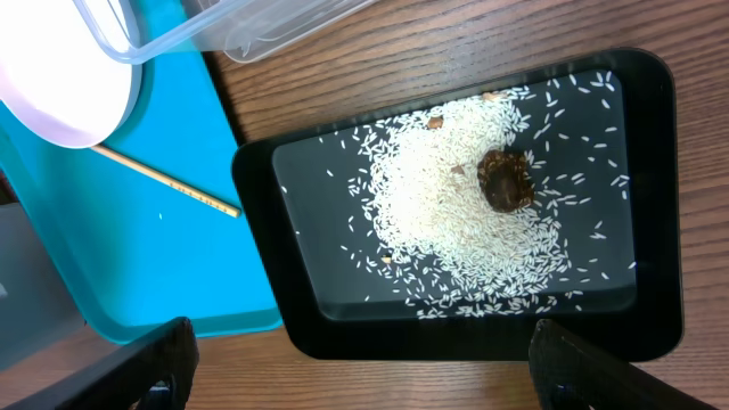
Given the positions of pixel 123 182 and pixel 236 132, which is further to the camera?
pixel 123 182

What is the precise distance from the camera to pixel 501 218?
0.26 m

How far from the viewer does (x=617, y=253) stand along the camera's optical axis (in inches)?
9.67

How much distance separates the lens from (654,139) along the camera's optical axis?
201mm

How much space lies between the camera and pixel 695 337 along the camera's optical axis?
9.86 inches

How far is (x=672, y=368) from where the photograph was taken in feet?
0.86

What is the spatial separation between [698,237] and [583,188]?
0.07 m

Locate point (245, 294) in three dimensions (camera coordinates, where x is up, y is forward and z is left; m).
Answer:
(-0.090, 0.365, 0.114)

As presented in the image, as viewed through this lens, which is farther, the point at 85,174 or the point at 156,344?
the point at 85,174

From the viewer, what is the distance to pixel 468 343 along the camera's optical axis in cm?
28.1

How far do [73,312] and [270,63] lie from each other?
0.42 meters

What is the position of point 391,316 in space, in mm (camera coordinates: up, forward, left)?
(-97, 319, -26)

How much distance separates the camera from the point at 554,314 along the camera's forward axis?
0.894ft

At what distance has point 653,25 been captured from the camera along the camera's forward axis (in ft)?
0.67

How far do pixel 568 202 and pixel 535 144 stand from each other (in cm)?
4.5

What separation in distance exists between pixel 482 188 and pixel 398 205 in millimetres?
64

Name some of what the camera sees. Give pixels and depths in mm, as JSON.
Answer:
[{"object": "black tray", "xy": [256, 182], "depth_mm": 294}, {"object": "rice", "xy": [456, 228], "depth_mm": 273}]

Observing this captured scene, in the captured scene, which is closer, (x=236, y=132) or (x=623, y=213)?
(x=623, y=213)
